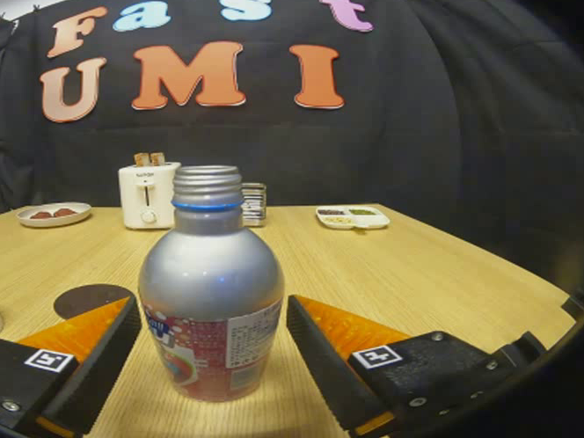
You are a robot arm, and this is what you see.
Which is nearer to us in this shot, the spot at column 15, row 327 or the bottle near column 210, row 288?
bottle near column 210, row 288

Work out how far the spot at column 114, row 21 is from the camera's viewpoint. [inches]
24.7

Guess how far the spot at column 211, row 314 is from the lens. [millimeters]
116

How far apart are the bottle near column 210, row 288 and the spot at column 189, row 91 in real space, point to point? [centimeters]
86.0

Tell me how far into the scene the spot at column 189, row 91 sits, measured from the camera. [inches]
30.1

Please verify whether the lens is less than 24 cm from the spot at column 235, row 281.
Yes

